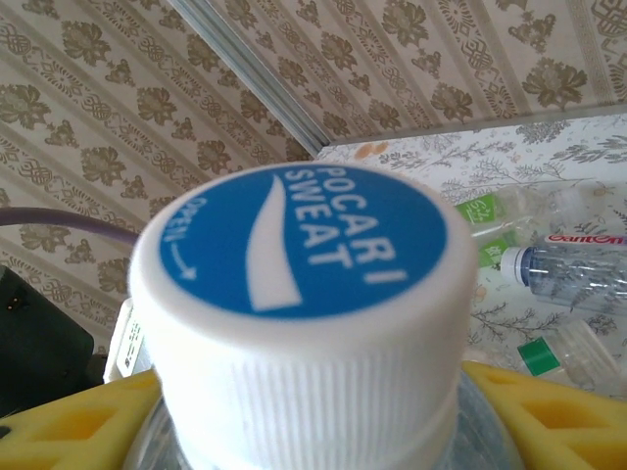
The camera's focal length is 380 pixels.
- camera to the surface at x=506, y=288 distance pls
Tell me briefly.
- I'd estimate 354 mm.
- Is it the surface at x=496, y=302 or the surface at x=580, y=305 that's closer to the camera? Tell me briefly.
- The surface at x=580, y=305, by the look of it.
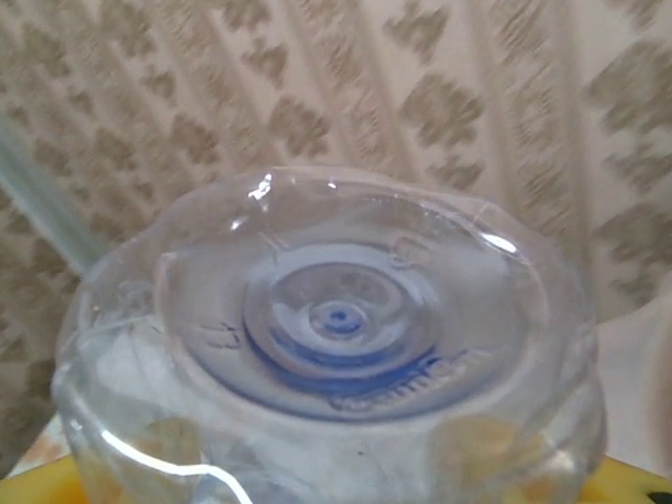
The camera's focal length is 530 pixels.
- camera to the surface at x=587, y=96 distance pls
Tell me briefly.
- I'd estimate 377 mm.
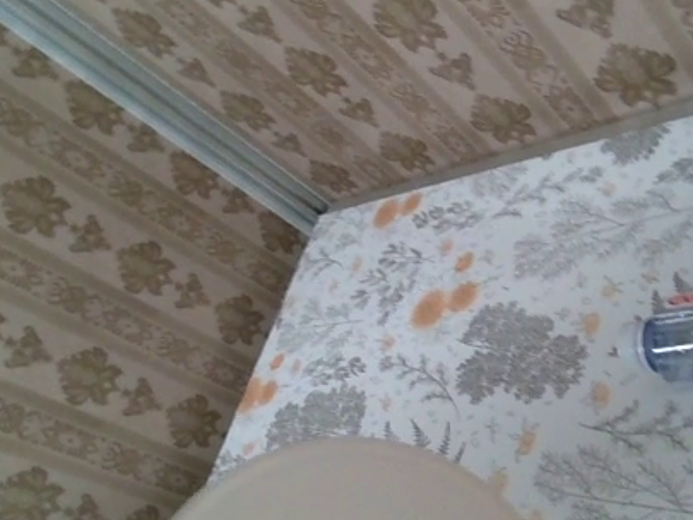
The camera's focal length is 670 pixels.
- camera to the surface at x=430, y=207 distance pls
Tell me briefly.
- I'd estimate 704 mm.
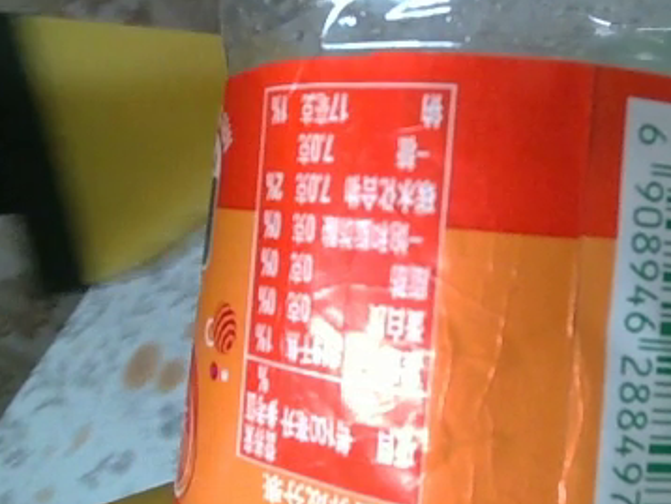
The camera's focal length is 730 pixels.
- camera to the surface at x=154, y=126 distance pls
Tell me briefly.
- I'd estimate 146 mm.
